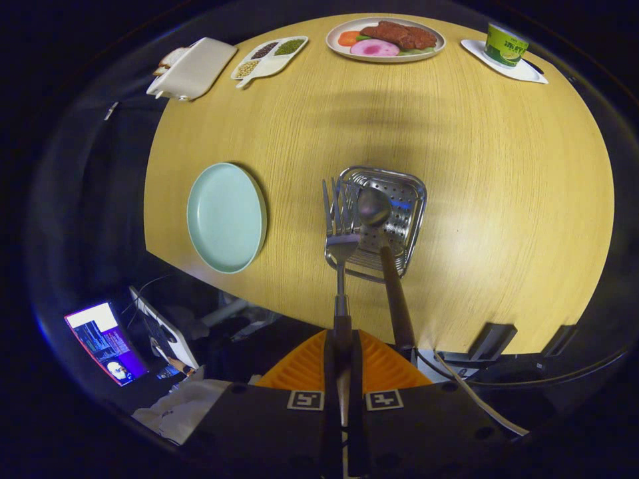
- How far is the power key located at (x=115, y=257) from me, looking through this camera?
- I can't spot any power key.
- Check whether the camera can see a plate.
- Yes.
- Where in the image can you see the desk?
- (x=486, y=199)
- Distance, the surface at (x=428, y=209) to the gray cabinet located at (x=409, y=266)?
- I don't see the gray cabinet anywhere in the frame.
